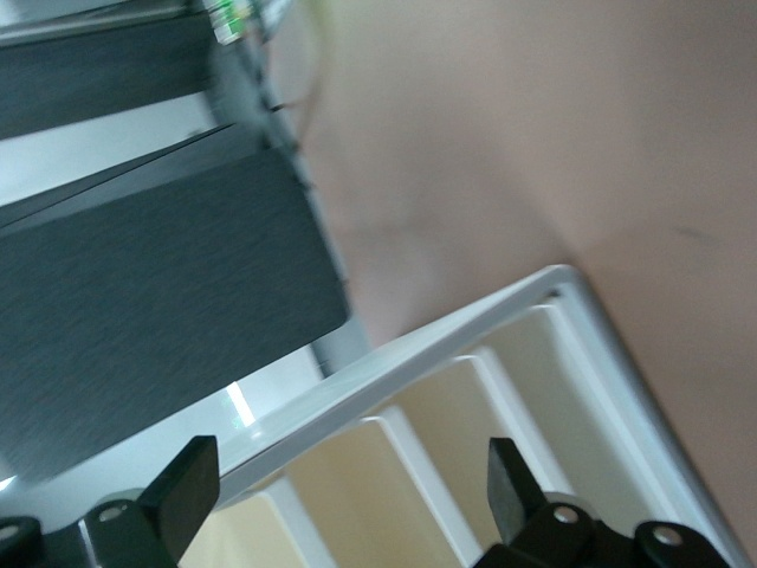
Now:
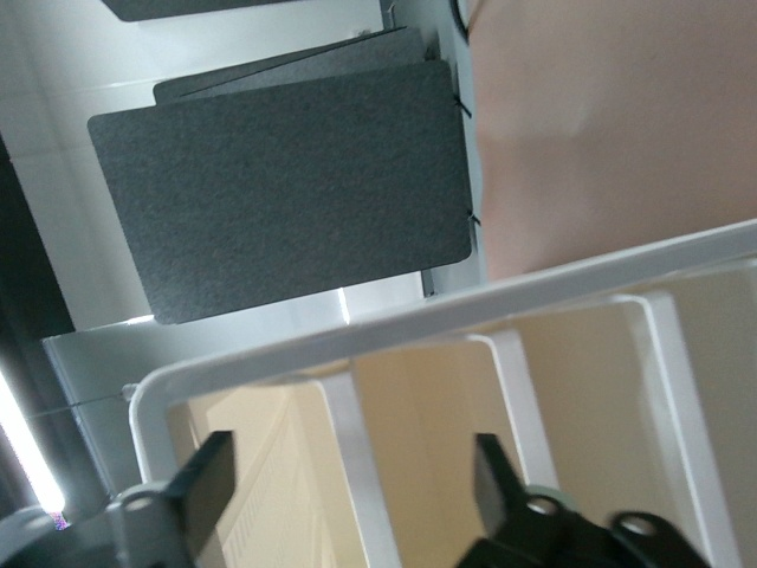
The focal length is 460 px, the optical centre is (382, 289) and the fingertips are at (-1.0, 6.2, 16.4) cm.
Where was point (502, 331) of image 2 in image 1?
[387, 408]
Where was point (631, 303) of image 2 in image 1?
[466, 360]
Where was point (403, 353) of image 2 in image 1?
[319, 446]
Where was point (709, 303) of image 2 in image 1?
[517, 343]
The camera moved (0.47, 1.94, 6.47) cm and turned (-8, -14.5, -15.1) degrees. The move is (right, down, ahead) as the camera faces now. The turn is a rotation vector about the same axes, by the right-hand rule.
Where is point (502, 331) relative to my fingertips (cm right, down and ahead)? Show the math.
Match in image 1: (387, 408)
Lens distortion: small
Corrected for the turn = (387, 408) rotated by (8, 14.5, 15.1) degrees = (480, 357)
Shift in y = 357 - 331 = 26 px
Pixels from centre = 357 - 289 = 68 px
Depth = (focal length × move down - pixels from centre × move ahead) / shift = (460 × 1.94 - 68 × 6.47) / 26 = (892.4 - 439.96) / 26 = 452.44 / 26 = 17.4 cm
Right of the camera = (x - centre x) × depth / focal length = (502 - 382) × 17.4 / 460 = 4.5 cm
Down from the camera = (y - centre y) × depth / focal length = (331 - 289) × 17.4 / 460 = 1.6 cm
From the fingertips = (right, down, depth) - fingertips = (4.5, 1.6, 17.4) - (-1.0, 6.2, 16.4) = (5.5, -4.6, 1.0) cm
Would closing now pinch that exact spot? no
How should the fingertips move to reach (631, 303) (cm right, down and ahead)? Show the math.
Match in image 1: (466, 360)
Lens distortion: small
Corrected for the turn = (466, 360) rotated by (8, 14.5, 15.1) degrees = (576, 335)
Shift in x = 576 - 631 = -55 px
Pixels from centre = 576 - 382 = 194 px
Depth = (focal length × move right - pixels from centre × move ahead) / shift = (460 × 0.47 - 194 × 6.47) / (-55) = (216.2 - 1255.18) / (-55) = -1038.98 / (-55) = 18.9 cm
Right of the camera = (x - centre x) × depth / focal length = (631 - 382) × 18.9 / 460 = 10.2 cm
Down from the camera = (y - centre y) × depth / focal length = (303 - 289) × 18.9 / 460 = 0.6 cm
From the fingertips = (right, down, depth) - fingertips = (10.2, 0.6, 18.9) - (-1.0, 6.2, 16.4) = (11.2, -5.6, 2.5) cm
Would closing now pinch that exact spot? no
